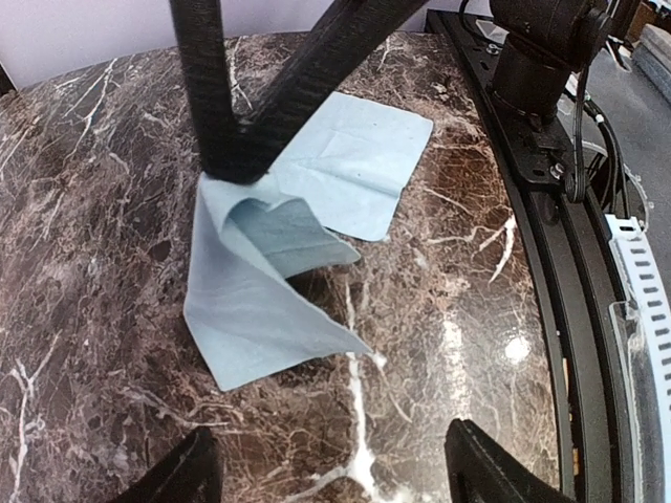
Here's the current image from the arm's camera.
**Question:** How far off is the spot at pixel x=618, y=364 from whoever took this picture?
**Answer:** The spot at pixel x=618, y=364 is at a depth of 16.9 centimeters.

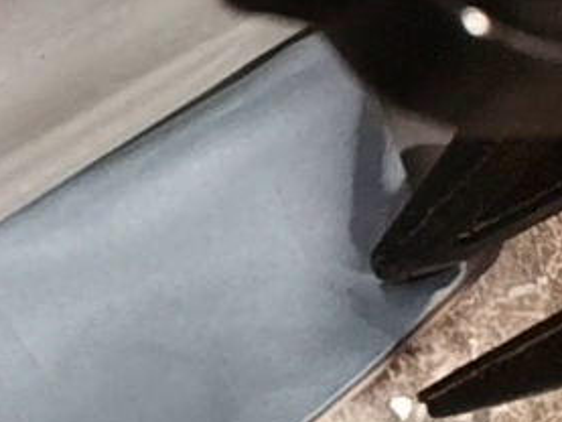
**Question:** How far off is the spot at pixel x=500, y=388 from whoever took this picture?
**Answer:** The spot at pixel x=500, y=388 is at a depth of 10.8 centimeters.

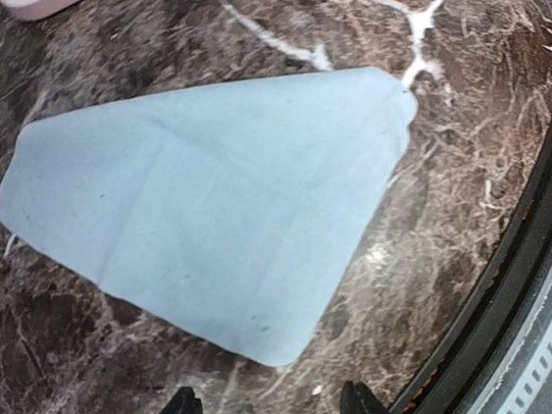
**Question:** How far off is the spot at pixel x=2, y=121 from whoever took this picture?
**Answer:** The spot at pixel x=2, y=121 is at a depth of 10.5 centimeters.

